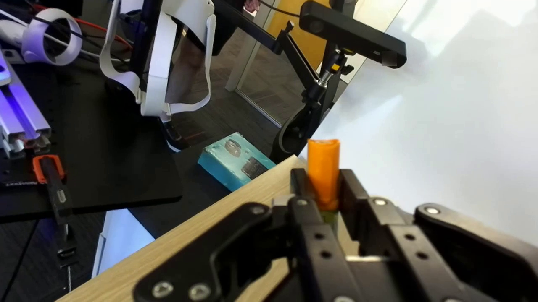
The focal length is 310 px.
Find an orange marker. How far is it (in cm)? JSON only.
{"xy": [324, 149], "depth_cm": 15.7}
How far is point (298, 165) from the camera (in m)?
0.69
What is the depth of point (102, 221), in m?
1.20
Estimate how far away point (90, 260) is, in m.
1.08
